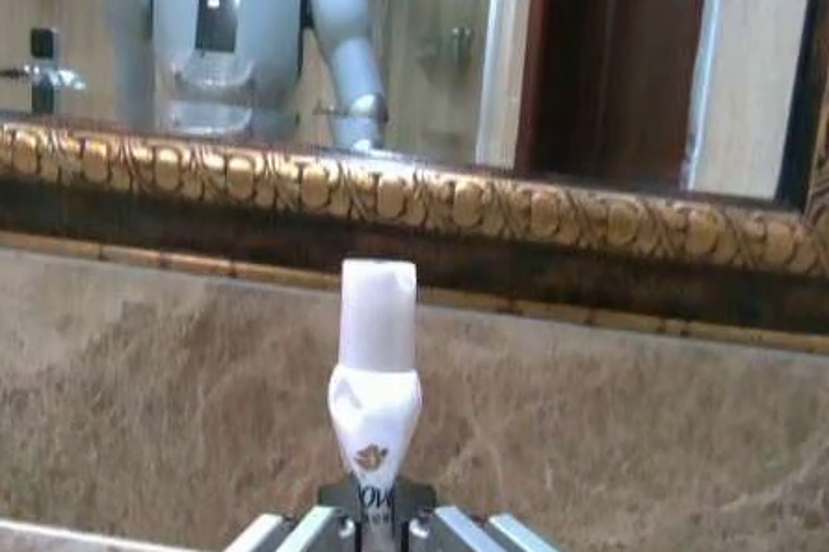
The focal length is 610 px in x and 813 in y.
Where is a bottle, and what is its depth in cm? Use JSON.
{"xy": [372, 387], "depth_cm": 21.4}
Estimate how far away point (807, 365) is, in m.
0.32
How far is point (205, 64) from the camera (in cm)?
108.1
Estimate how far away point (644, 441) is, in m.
0.33
